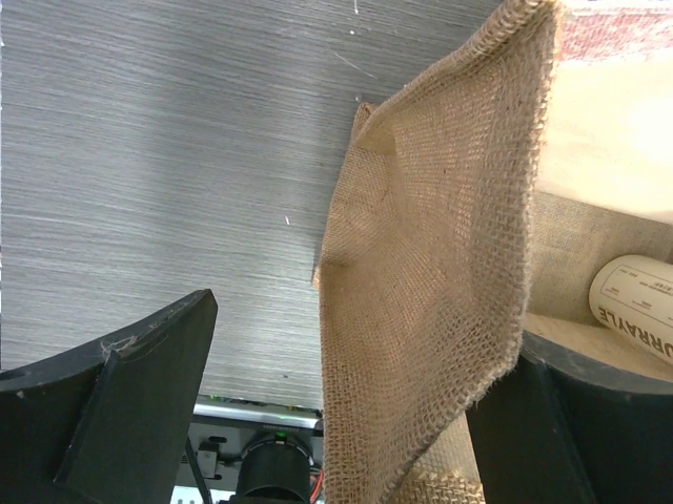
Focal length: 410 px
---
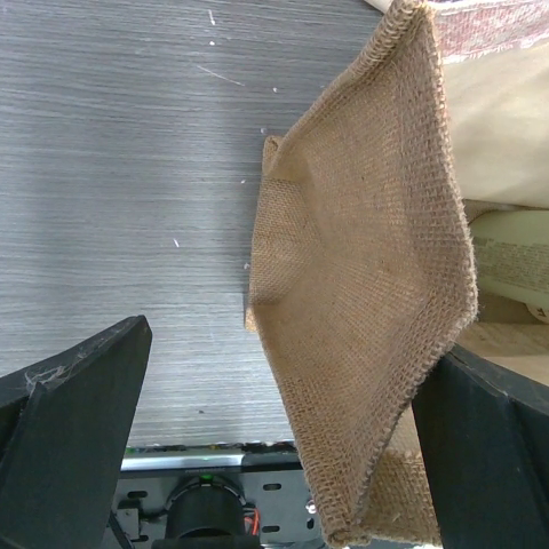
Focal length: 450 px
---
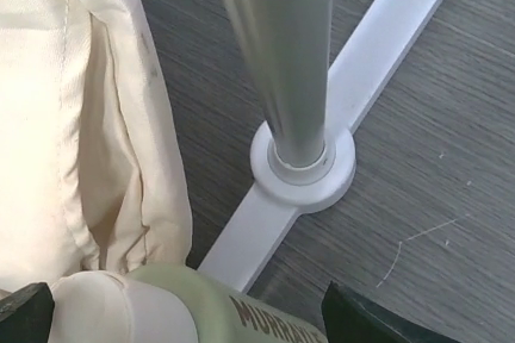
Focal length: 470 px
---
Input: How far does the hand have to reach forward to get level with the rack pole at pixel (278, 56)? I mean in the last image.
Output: 0.9 inches
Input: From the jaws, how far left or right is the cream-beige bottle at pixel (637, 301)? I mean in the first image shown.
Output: right by 9.2 inches
